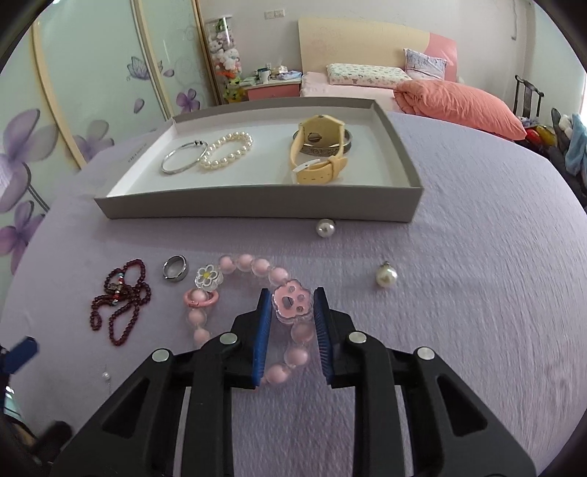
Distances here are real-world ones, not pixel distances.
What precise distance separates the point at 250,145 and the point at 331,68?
171.1 centimetres

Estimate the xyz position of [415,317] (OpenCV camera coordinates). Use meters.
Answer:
(0.074, 0.048, 0.117)

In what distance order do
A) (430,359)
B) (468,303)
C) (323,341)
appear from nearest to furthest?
(430,359), (323,341), (468,303)

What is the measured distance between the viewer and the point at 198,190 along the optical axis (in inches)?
6.19

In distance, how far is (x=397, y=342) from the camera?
4.32 inches

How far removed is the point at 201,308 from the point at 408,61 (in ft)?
7.254

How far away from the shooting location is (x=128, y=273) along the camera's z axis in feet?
0.513

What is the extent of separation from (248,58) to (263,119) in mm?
1976

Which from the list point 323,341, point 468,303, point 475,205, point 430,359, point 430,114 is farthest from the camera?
point 430,114

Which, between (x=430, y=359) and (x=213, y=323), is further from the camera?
(x=213, y=323)

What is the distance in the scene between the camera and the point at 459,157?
22.0 cm

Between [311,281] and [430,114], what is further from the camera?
[430,114]

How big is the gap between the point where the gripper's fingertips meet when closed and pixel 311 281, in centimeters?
1.8

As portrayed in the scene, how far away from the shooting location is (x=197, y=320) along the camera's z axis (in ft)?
0.414

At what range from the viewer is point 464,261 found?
0.134m

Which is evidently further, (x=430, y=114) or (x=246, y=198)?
(x=430, y=114)

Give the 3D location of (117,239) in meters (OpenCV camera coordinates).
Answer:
(-0.184, 0.001, 0.185)

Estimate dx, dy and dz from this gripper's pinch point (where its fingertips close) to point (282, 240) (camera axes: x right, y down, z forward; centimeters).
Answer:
(-0.9, -3.5, 3.4)

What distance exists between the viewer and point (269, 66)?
1.622 m

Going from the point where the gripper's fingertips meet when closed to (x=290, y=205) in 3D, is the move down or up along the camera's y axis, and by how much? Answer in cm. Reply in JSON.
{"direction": "up", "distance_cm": 6.0}

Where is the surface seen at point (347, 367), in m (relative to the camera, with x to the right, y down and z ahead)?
(0.018, 0.043, 0.066)

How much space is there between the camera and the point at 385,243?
0.153 metres

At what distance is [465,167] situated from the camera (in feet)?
0.673

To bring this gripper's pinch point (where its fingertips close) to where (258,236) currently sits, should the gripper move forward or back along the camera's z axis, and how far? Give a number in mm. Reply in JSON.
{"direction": "forward", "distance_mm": 39}

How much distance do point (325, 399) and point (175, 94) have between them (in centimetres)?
185.9

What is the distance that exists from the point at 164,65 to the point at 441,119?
5.671 ft

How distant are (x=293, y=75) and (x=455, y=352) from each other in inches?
80.15
